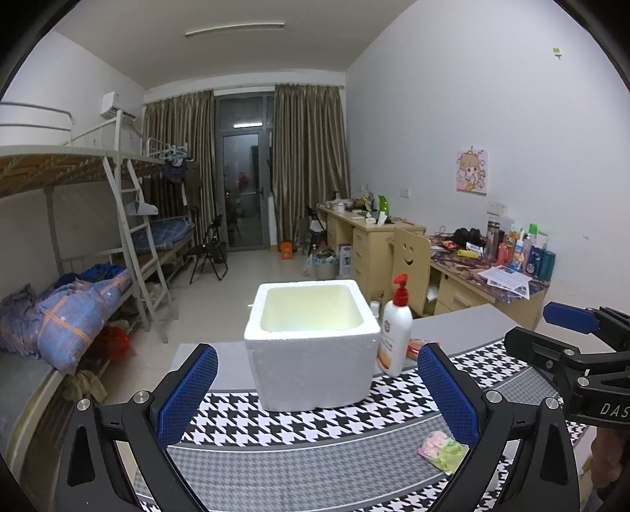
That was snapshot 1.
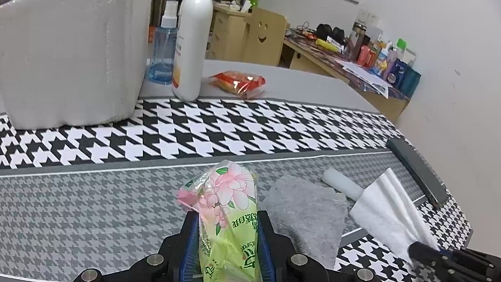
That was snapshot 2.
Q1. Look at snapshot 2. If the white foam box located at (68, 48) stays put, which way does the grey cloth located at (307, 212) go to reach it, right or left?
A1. left

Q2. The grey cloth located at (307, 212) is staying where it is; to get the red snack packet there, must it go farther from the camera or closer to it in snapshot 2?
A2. closer

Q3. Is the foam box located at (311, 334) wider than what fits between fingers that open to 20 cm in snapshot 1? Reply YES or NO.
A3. NO

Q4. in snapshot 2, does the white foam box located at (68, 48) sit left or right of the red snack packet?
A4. left

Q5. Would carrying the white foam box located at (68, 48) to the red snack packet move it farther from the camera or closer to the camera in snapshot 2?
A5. farther

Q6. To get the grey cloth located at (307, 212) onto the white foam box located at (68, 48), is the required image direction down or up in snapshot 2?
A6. up

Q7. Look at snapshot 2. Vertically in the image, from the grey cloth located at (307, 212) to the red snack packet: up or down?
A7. up

